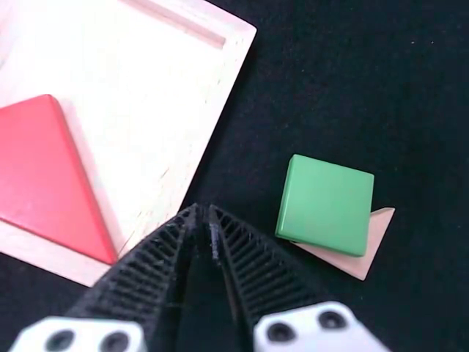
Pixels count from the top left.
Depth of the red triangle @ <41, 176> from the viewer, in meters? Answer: 0.127 m
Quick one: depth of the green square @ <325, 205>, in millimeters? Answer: 133 mm
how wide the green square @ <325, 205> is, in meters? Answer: 0.036 m
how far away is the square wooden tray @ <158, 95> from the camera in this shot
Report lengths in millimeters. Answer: 139 mm
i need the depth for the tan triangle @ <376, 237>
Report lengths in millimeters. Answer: 142 mm
